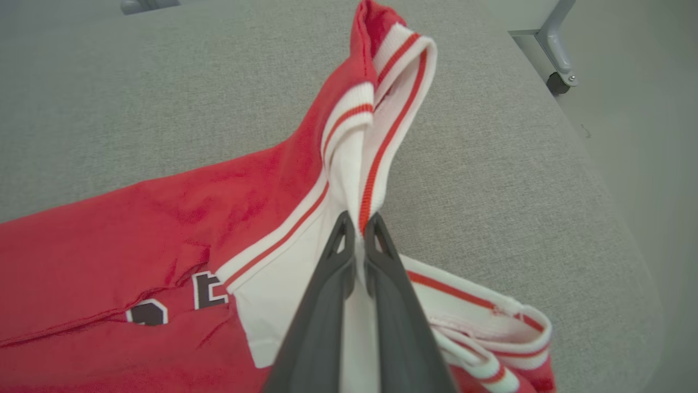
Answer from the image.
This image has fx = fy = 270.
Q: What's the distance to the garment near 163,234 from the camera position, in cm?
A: 18.0 cm.
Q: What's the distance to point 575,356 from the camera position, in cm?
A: 17.4 cm.
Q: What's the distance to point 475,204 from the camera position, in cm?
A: 21.1 cm.
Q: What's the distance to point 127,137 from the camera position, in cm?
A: 21.0 cm.
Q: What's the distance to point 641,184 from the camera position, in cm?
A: 59.3 cm.
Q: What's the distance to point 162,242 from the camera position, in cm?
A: 17.8 cm.
